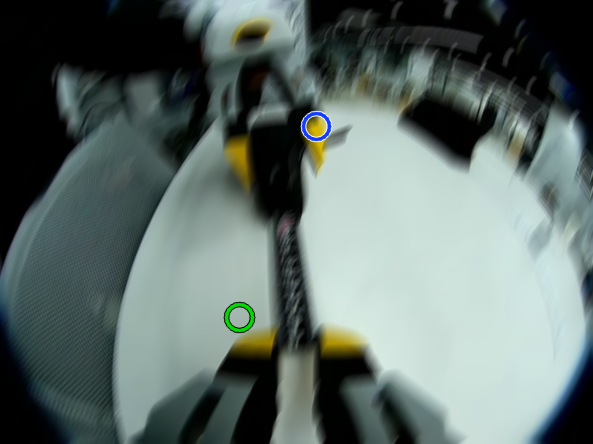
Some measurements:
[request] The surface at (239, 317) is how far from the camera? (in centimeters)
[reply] 13.3 cm
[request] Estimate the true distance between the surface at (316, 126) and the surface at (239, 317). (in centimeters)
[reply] 17.2 cm
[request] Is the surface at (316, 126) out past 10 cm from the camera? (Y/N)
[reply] Y
